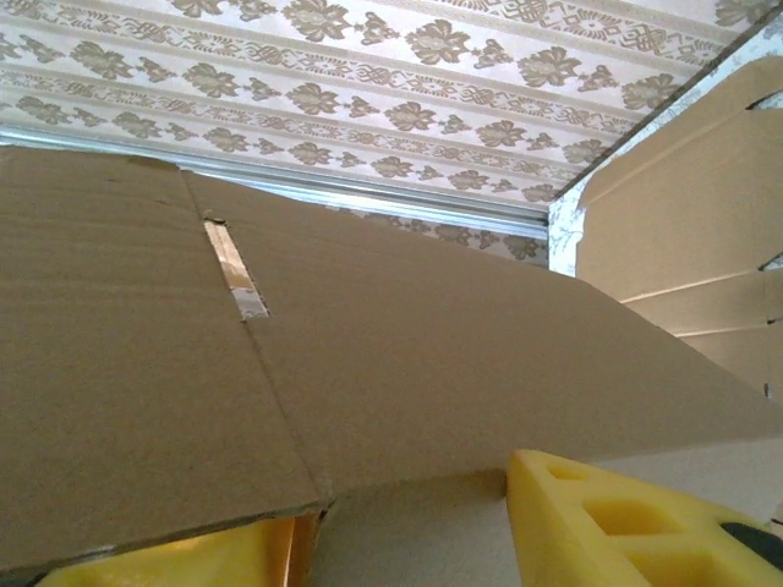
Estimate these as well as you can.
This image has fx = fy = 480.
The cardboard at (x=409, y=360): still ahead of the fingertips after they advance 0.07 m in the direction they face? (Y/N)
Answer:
N
